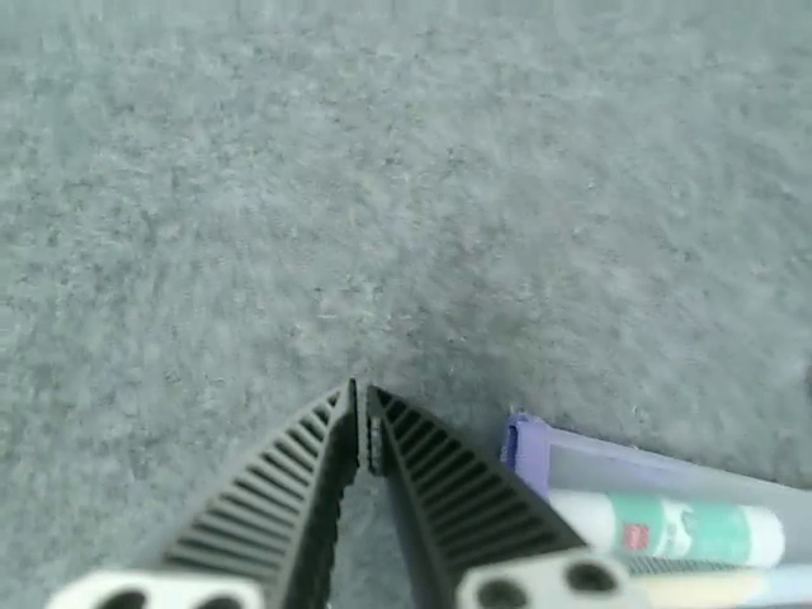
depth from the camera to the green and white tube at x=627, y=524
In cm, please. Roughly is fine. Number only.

19

